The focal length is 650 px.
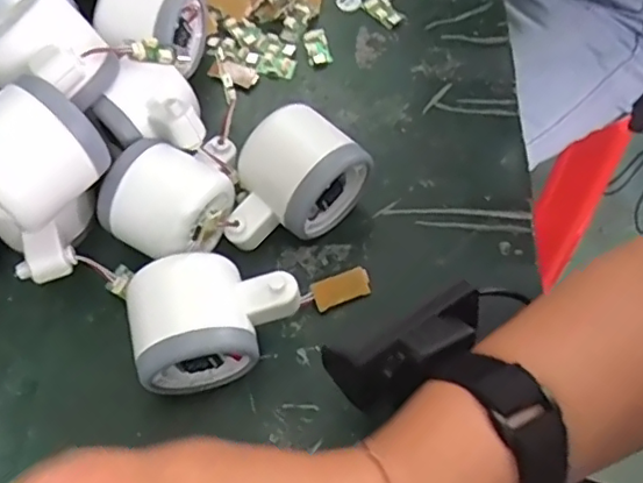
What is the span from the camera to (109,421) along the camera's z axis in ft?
1.076

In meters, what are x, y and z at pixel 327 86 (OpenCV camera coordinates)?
(0.003, -0.101, 0.425)

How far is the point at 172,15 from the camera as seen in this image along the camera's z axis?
0.387 meters

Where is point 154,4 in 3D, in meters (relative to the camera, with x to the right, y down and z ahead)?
(-0.103, -0.146, 0.394)

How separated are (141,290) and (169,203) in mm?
47

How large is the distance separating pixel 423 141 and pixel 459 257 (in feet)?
0.268

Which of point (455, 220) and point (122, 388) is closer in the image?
point (122, 388)

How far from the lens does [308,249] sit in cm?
37.4

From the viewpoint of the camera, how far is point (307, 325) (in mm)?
355

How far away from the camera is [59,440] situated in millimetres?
323

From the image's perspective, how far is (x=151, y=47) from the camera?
324 millimetres

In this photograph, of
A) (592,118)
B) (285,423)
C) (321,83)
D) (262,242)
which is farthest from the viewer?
(592,118)

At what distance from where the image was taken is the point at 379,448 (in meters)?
0.231

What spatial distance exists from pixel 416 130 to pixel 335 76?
66 millimetres

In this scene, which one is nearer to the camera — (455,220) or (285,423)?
(285,423)

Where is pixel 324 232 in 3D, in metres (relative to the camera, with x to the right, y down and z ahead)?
(0.002, -0.005, 0.371)

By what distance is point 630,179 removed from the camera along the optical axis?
116.2cm

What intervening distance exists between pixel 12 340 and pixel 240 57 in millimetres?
231

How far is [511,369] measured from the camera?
250 millimetres

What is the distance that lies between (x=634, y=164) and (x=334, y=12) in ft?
2.788

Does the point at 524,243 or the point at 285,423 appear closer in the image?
the point at 285,423

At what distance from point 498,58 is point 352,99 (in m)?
0.099

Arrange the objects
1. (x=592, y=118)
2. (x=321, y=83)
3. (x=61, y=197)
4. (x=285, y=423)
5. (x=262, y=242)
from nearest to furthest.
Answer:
(x=61, y=197)
(x=285, y=423)
(x=262, y=242)
(x=321, y=83)
(x=592, y=118)
